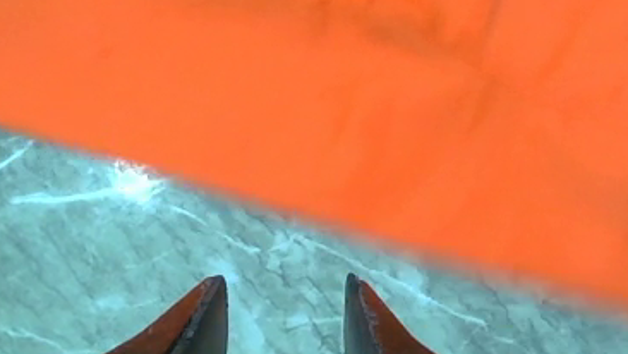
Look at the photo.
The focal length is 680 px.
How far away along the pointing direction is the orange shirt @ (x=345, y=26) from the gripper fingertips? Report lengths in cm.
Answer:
~16.9 cm
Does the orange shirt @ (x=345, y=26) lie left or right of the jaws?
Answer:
Right
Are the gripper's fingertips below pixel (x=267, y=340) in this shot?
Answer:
No
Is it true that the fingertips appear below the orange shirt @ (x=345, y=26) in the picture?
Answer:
Yes
